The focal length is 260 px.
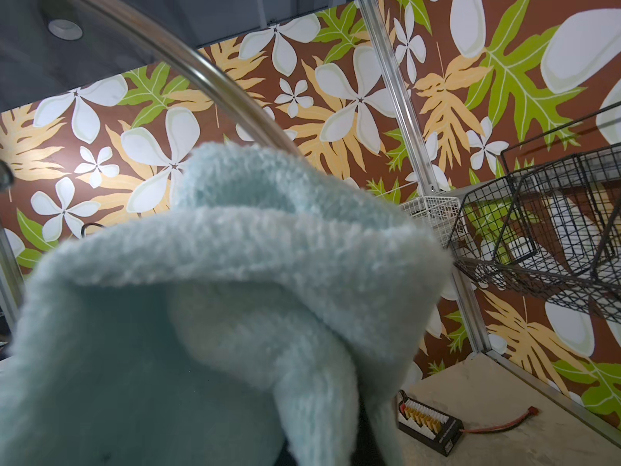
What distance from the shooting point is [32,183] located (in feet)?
2.208

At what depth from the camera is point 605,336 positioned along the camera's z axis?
369 millimetres

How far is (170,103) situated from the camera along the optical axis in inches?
27.03

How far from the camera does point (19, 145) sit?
0.674 metres

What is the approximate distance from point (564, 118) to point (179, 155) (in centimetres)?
76.1

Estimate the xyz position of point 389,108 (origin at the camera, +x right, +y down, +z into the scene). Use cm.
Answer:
(22.2, -32.5, 71.5)

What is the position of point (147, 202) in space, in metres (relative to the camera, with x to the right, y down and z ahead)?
(-0.407, -0.073, 0.683)

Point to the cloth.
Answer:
(218, 302)

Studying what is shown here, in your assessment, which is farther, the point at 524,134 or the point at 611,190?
the point at 524,134

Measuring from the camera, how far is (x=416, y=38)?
0.566 metres

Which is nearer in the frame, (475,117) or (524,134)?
(524,134)

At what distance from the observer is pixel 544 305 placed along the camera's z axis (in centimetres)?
46.5

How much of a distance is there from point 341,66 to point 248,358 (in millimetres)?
798

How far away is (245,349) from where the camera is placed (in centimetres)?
5.9

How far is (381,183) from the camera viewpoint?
0.711m

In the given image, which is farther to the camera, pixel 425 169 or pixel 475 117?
pixel 425 169

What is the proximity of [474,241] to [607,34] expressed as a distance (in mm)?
420

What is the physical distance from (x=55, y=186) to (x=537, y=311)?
1.110m
